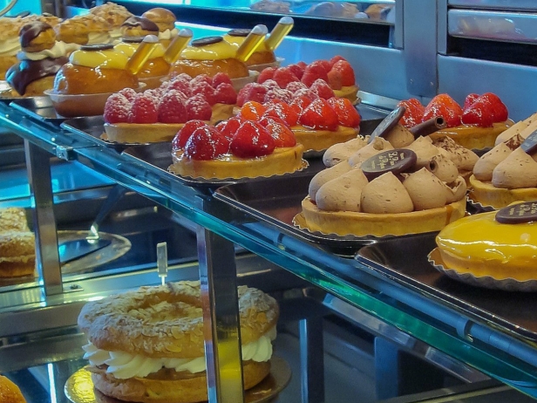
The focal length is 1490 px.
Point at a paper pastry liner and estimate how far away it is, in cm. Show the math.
Location: (234, 180)
Endpoints: (171, 173), (307, 166)
Apparent span = √((307 − 171)² + (173 − 166)²) = 136 px
True span ≈ 9.3 cm
Distance = focal length × true span ÷ apparent span = 1490 × 9.3 ÷ 136 = 101.9 cm
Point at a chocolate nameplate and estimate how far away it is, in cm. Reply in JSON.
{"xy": [527, 212], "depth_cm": 80.3}
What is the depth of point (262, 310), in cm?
128.2
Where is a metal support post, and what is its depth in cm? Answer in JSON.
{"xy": [223, 344], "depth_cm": 110.2}
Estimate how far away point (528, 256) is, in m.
0.78
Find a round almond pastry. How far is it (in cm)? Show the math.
Location: (166, 339)
Endpoints: (95, 346), (275, 327)
Apparent span = √((275 − 95)² + (346 − 327)²) = 181 px
True span ≈ 15.4 cm
Distance = focal length × true span ÷ apparent span = 1490 × 15.4 ÷ 181 = 126.8 cm
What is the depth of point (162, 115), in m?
1.19
